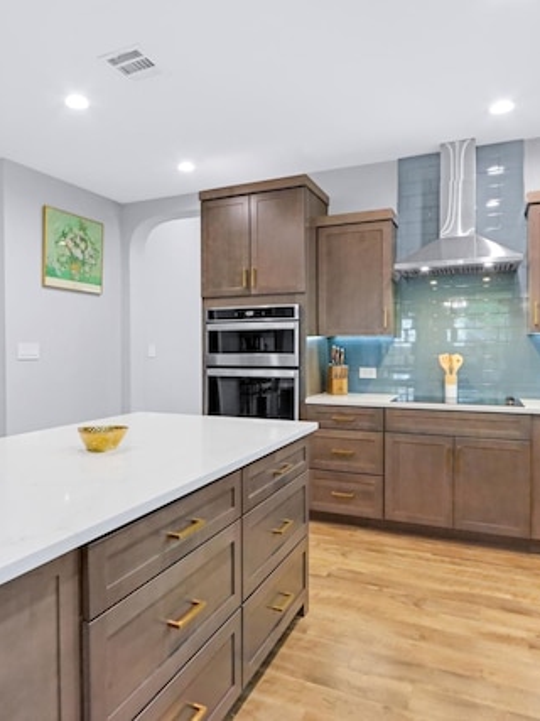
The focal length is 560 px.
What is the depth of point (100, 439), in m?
1.810
